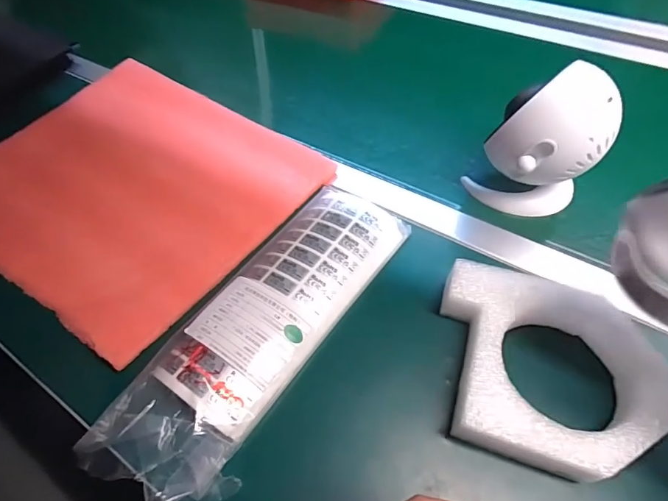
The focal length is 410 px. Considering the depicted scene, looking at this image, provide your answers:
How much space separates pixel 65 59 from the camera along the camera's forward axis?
660 mm

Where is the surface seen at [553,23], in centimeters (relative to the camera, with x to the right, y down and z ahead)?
(36.0, -37.6, 73.5)

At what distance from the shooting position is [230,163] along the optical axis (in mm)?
504

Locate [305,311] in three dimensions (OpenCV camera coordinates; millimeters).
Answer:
(-28, 56, 364)

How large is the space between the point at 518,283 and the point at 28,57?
1.025 metres

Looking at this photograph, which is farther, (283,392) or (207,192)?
(207,192)

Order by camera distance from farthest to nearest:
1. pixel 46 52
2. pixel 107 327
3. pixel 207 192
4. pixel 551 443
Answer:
pixel 46 52, pixel 207 192, pixel 107 327, pixel 551 443

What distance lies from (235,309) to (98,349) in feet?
0.429

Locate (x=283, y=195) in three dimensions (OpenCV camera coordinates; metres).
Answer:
(-0.061, -0.064, 0.480)

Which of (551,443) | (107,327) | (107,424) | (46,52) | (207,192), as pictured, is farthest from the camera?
(46,52)

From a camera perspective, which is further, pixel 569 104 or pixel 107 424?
pixel 569 104

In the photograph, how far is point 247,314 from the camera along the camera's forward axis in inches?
14.10

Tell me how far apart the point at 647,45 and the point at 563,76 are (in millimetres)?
414

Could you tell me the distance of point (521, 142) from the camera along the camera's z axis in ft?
1.351

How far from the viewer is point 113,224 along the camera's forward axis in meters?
0.401

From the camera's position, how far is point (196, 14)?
3.144ft

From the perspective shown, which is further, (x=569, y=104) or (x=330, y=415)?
(x=569, y=104)

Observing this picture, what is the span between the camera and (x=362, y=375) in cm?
36.2

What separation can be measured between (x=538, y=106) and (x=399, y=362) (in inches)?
10.44

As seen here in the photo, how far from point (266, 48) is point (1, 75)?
0.599 meters

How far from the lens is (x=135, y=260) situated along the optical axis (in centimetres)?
39.5

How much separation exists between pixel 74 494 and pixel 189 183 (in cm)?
115.0

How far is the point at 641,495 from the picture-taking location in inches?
12.32
